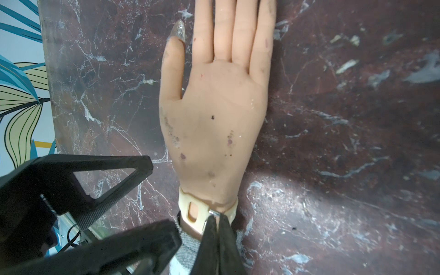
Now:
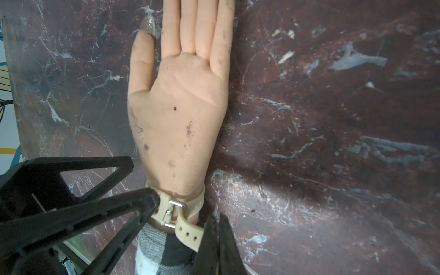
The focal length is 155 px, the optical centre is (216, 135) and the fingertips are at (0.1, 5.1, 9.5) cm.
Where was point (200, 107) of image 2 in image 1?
[241, 116]
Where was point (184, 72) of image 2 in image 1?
[222, 81]
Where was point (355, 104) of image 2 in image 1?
[436, 124]
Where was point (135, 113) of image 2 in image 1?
[169, 122]
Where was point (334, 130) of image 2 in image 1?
[405, 151]
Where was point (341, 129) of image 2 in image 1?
[414, 151]
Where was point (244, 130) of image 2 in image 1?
[289, 143]
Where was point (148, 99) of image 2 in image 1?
[181, 106]
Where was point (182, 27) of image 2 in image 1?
[217, 34]
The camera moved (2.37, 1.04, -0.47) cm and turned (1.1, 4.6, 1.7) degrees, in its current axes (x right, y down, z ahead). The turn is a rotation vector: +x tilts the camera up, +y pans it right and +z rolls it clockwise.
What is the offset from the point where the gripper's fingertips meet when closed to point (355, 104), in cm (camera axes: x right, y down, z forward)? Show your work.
Same point in image 1: (436, 124)
Lens distortion: small
With the camera's turn undone = (436, 124) rotated by (-1.1, -4.6, -1.7) degrees = (402, 122)
Disparity in x = 402 - 355 = 47 px
Pixels from centre = 402 - 216 = 186 px
Depth = (focal length * move right - pixels from centre * move ahead) / disparity = (155 * 2.37 - 186 * (-0.47)) / 47 = (367.35 - (-87.42)) / 47 = 454.77 / 47 = 9.7 cm
Right of the camera = (x - centre x) * depth / focal length = (355 - 216) * 9.7 / 155 = 8.7 cm
Down from the camera = (y - centre y) * depth / focal length = (104 - 135) * 9.7 / 155 = -1.9 cm
Offset = (right, down, depth) - fingertips = (8.7, -1.9, 9.7) - (0.1, 5.1, 9.5) = (8.6, -7.0, 0.2) cm
Between the fingers? no
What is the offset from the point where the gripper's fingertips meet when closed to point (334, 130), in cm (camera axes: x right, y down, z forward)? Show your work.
Same point in image 1: (405, 151)
Lens distortion: small
With the camera's turn undone = (405, 151) rotated by (-1.1, -4.6, -1.7) degrees = (377, 148)
Disparity in x = 377 - 334 = 43 px
Pixels from centre = 377 - 216 = 161 px
Depth = (focal length * move right - pixels from centre * move ahead) / disparity = (155 * 2.37 - 161 * (-0.47)) / 43 = (367.35 - (-75.67)) / 43 = 443.02 / 43 = 10.3 cm
Right of the camera = (x - centre x) * depth / focal length = (334 - 216) * 10.3 / 155 = 7.8 cm
Down from the camera = (y - centre y) * depth / focal length = (130 - 135) * 10.3 / 155 = -0.3 cm
Offset = (right, down, depth) - fingertips = (7.8, -0.3, 10.3) - (0.1, 5.1, 9.5) = (7.7, -5.4, 0.8) cm
Between the fingers? no
